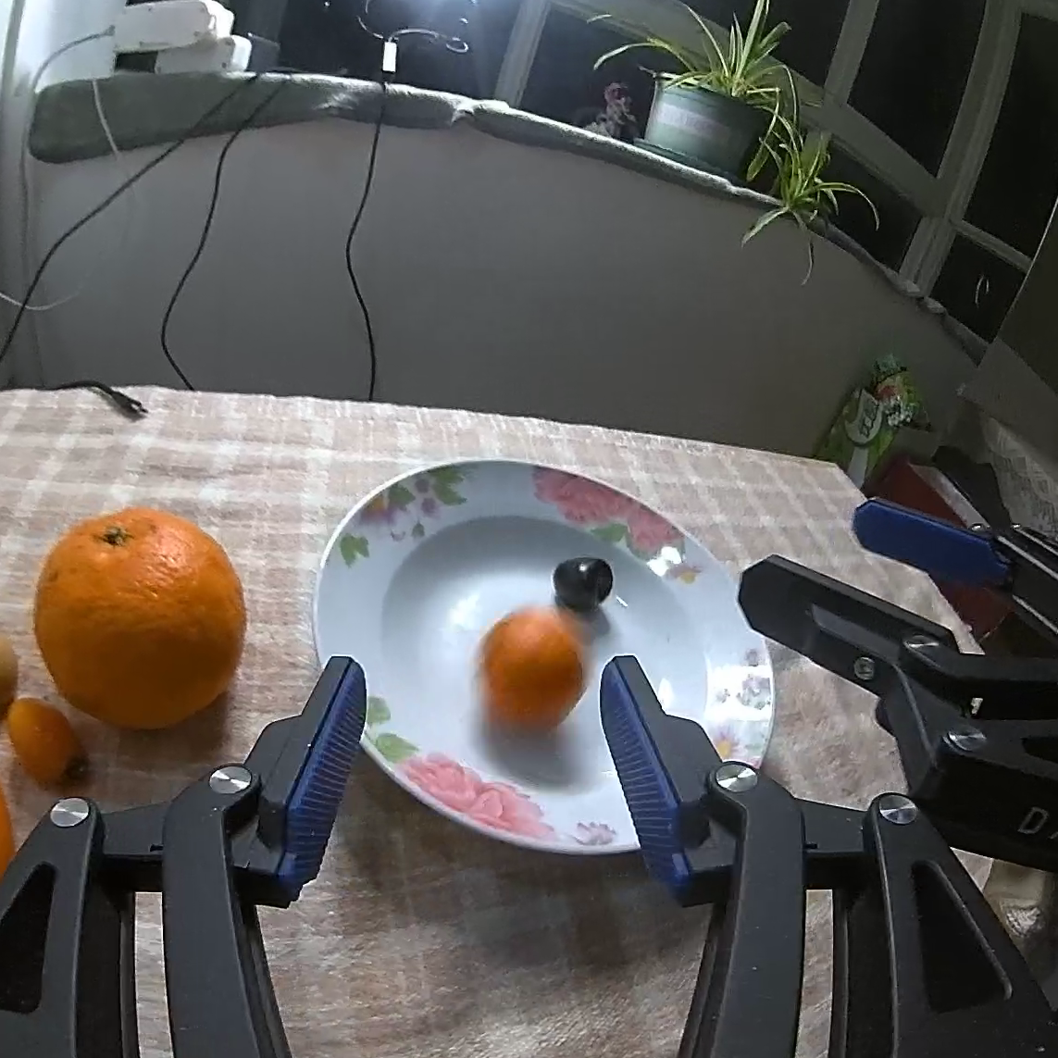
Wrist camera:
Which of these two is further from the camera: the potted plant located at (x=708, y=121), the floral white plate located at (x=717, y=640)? The potted plant, by depth.
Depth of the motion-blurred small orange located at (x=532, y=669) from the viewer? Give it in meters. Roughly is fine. It's roughly 0.17 m from the lens.
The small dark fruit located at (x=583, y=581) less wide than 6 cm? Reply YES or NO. YES
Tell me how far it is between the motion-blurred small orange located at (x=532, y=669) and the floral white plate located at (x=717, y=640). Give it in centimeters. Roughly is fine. roughly 10 cm
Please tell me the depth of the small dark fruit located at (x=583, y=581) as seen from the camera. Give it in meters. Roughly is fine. Maybe 0.23 m.
